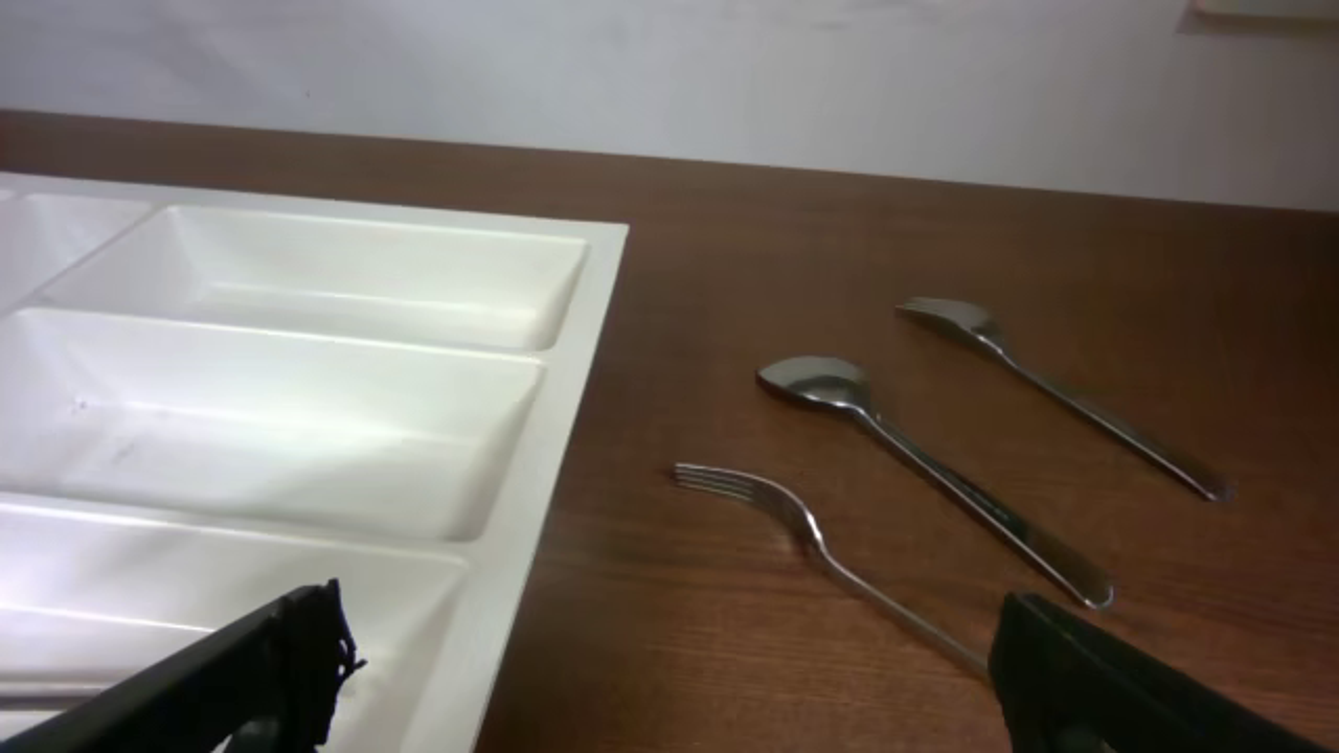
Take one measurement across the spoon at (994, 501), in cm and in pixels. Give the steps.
Real size ≈ 17.8 cm
Edges: (784, 360), (1110, 580)
Size in the image = √((1110 - 784)² + (580 - 360)²) = 393 px
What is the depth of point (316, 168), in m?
0.552
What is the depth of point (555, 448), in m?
0.257
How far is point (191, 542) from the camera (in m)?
0.222
